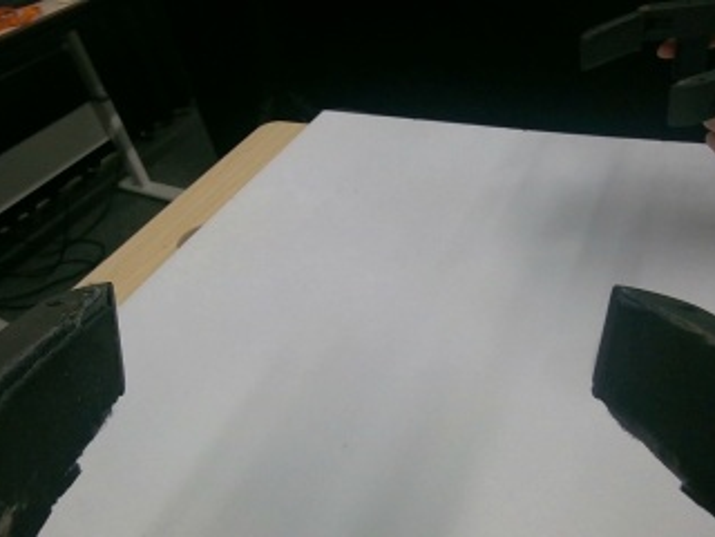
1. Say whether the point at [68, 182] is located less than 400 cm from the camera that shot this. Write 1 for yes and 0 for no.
1
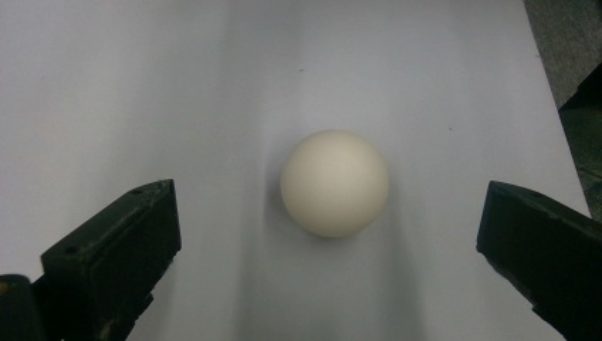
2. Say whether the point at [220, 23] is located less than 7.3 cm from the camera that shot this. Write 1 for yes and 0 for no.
0
